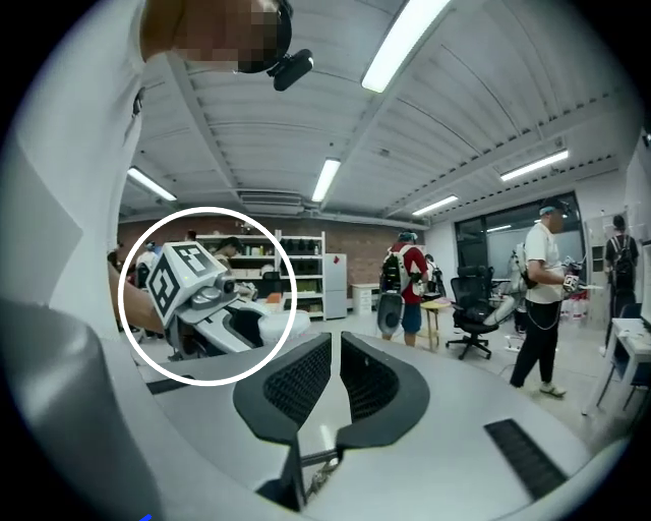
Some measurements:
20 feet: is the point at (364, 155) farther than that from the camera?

no

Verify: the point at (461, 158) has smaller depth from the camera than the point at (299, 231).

yes

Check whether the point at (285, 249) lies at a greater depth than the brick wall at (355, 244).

no

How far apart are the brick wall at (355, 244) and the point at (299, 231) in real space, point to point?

roughly 5.2 feet

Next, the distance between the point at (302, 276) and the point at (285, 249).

roughly 2.3 feet

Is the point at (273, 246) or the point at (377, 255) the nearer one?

the point at (273, 246)

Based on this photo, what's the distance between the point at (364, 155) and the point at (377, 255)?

roughly 9.7 feet

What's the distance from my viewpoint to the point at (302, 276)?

roughly 11.0 feet

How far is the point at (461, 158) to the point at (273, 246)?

roughly 13.5 feet

